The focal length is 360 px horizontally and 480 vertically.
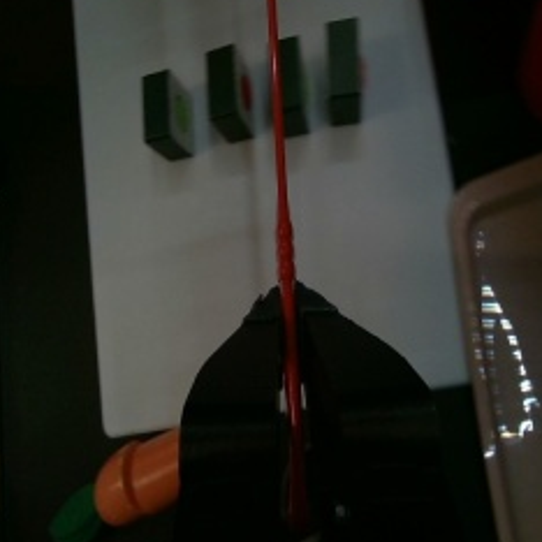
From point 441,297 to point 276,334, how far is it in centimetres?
15.4

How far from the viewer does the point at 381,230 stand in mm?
227

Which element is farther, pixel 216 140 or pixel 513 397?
pixel 216 140

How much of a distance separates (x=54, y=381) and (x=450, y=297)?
28.7 centimetres

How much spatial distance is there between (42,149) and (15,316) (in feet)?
0.344

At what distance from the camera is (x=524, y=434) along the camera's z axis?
202 millimetres

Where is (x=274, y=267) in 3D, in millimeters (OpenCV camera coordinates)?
(2, -2, 242)

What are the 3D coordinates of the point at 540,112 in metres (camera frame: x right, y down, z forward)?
(0.153, -0.067, 0.202)

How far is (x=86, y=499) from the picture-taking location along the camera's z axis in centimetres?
25.5

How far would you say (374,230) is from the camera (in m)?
0.228

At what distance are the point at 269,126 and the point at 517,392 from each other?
0.194m

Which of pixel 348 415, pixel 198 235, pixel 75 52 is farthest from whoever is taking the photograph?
pixel 75 52

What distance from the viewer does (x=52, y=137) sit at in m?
0.294

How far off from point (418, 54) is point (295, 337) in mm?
187

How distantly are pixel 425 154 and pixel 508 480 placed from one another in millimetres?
149

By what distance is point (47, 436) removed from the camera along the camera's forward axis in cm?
27.7

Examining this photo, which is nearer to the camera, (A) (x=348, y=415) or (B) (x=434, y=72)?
(A) (x=348, y=415)

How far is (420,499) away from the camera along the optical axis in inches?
2.67

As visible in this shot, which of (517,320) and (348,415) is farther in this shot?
(517,320)

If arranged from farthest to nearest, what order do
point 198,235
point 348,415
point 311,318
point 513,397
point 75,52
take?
point 75,52, point 198,235, point 513,397, point 311,318, point 348,415

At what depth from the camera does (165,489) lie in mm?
227

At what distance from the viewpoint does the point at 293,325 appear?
11.2 centimetres

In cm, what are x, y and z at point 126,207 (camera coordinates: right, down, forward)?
(-11.0, -3.6, 27.3)
